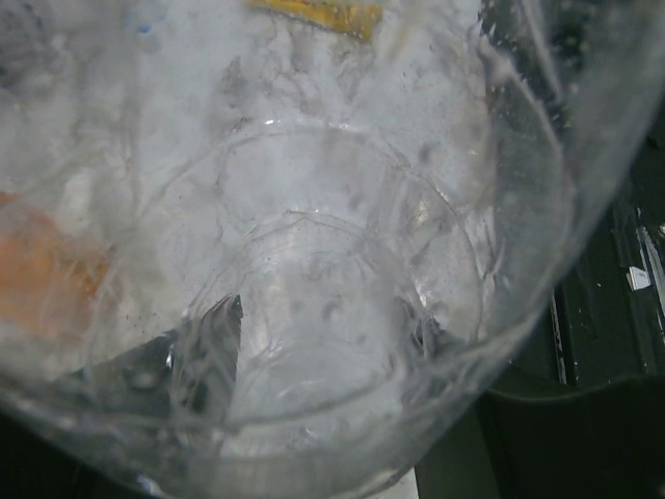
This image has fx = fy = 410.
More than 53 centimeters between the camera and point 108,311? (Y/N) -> N
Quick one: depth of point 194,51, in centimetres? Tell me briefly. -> Roughly 33.7 centimeters.
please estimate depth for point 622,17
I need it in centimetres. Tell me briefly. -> That's 31.2 centimeters.
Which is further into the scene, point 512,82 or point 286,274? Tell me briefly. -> It would be point 512,82.
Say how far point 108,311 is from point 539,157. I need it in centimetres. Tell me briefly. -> 32.4 centimeters or so.
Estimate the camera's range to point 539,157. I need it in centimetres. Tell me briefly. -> Close to 31.2 centimeters.
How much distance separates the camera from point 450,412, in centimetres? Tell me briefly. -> Maybe 7.9 centimeters.
